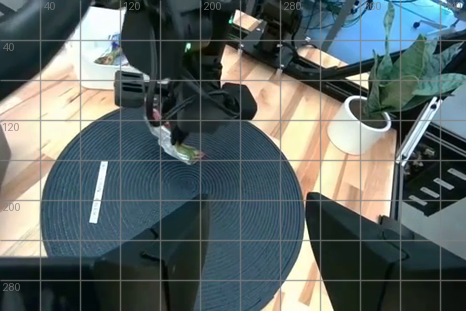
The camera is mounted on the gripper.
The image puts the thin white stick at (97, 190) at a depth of 38.7 cm.
